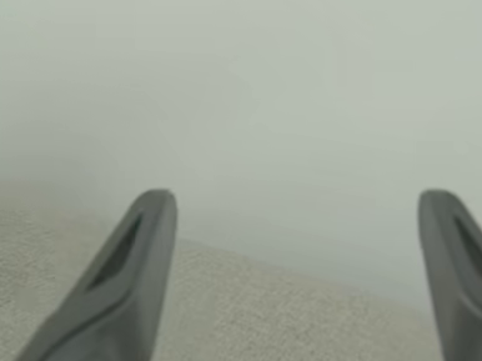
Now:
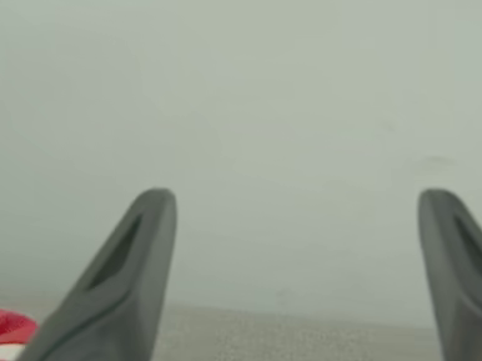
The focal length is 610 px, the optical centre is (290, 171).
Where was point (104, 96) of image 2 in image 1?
[422, 69]
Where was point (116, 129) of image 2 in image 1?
[430, 108]
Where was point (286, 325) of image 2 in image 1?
out of view
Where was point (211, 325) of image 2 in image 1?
out of view
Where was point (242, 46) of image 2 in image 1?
out of view
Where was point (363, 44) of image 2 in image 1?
out of view
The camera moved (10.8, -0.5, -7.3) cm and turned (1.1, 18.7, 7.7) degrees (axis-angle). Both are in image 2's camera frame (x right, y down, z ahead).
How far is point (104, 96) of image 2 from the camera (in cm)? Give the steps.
Same point in image 1: (422, 69)
Lens distortion: small
Corrected for the turn = (422, 69) rotated by (-1.1, -18.7, -7.7) degrees = (207, 79)
Shift in x = 207 - 104 = 103 px
Pixels from centre = 207 - 290 = -83 px
Depth = (focal length * move right - pixels from centre * move ahead) / shift = (610 * 10.8 - (-83) * (-7.3)) / 103 = (6588 - 605.9) / 103 = 5982.1 / 103 = 58.1 cm
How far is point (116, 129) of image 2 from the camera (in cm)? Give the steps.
Same point in image 1: (430, 108)
Lens distortion: small
Corrected for the turn = (430, 108) rotated by (-1.1, -18.7, -7.7) degrees = (220, 116)
Shift in x = 220 - 116 = 104 px
Pixels from centre = 220 - 290 = -70 px
Depth = (focal length * move right - pixels from centre * move ahead) / shift = (610 * 10.8 - (-70) * (-7.3)) / 104 = (6588 - 511) / 104 = 6077 / 104 = 58.4 cm
